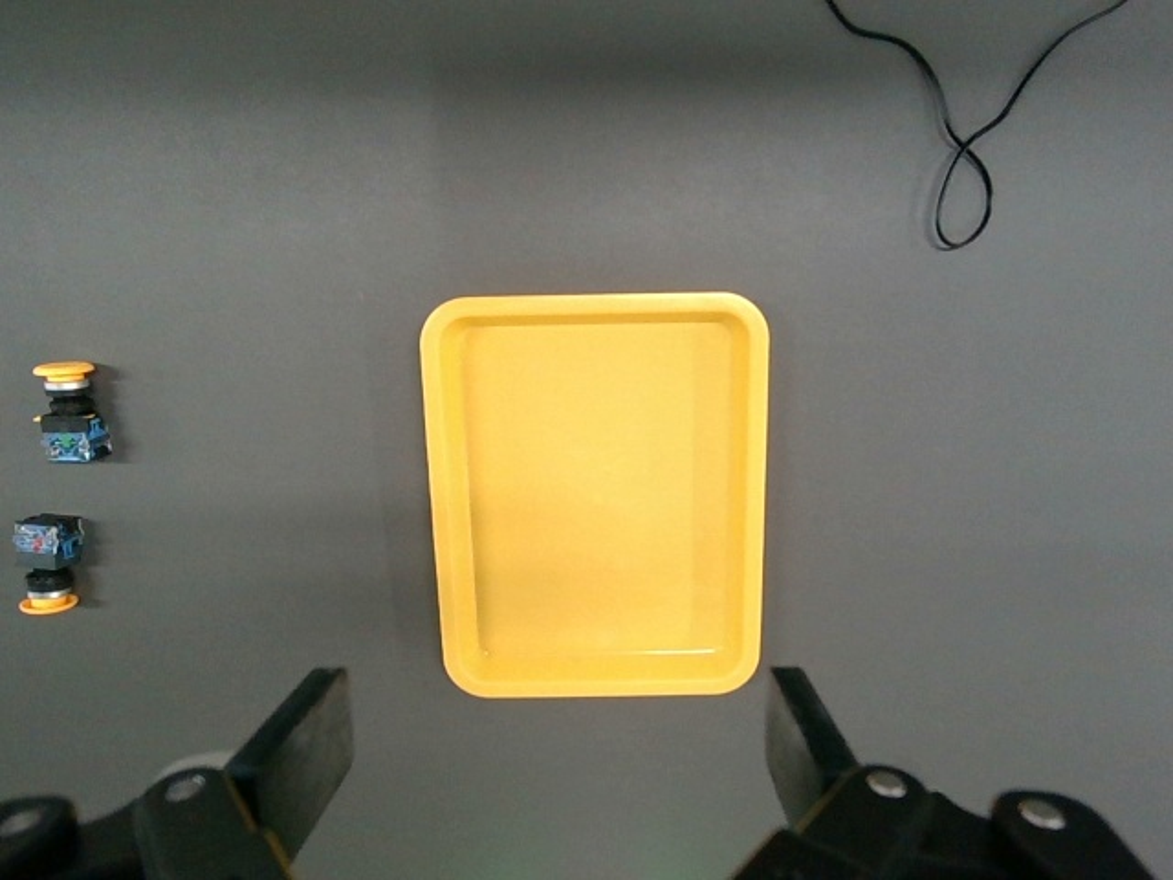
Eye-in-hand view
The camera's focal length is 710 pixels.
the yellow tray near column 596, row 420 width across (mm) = 264
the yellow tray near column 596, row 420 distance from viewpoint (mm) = 578
